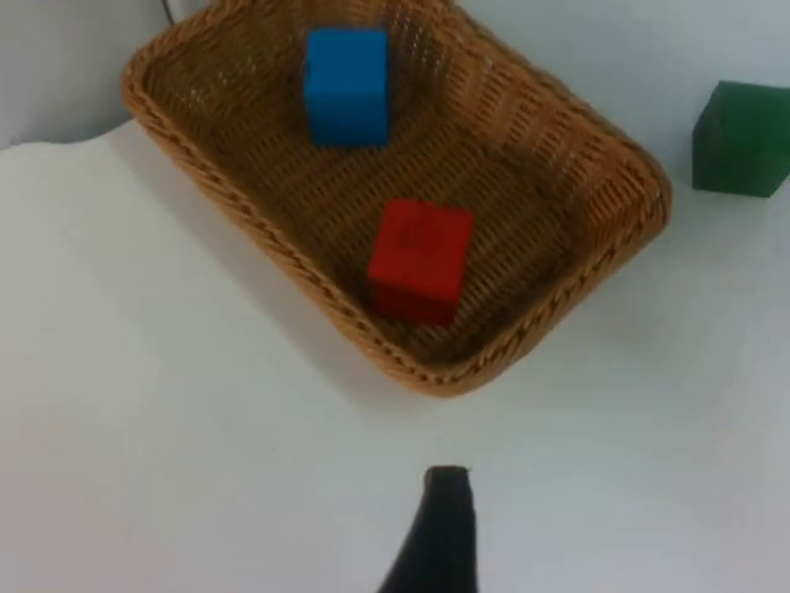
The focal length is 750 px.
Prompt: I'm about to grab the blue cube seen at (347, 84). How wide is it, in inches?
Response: 2.0

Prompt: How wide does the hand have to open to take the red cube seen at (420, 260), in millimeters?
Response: 48

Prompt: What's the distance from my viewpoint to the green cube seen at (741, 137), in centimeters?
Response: 45.1

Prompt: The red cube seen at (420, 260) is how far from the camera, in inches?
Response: 15.7

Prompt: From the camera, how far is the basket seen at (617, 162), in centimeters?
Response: 42.9

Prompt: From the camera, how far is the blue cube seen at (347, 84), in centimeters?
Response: 45.0

